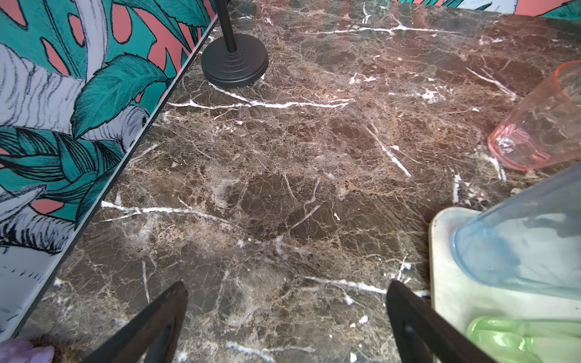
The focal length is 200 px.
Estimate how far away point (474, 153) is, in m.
0.269
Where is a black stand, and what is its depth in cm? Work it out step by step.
Pixel: (234, 57)
Edges: (213, 41), (267, 54)
Apparent size = sqrt((267 - 213)**2 + (54 - 41)**2) = 56 px
Physical size ~ 9.8 cm
Distance = focal length * physical size / apparent size = 200 * 9.8 / 56 = 35.0 cm
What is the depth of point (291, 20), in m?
0.407
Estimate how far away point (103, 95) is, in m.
0.290
